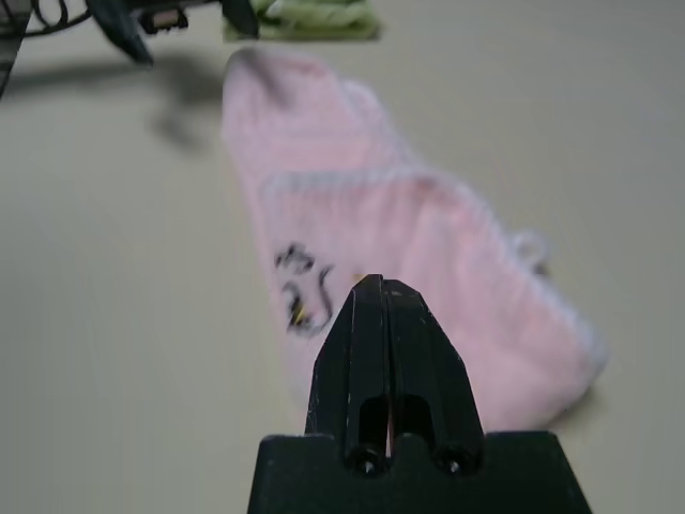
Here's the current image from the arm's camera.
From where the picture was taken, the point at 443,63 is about 443 millimetres away.
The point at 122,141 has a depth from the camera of 301 millimetres.
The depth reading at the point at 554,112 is 380 millimetres.
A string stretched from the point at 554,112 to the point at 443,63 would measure 129 millimetres.
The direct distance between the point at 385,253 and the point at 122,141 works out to 216 millimetres.
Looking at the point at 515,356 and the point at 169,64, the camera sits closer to the point at 515,356.
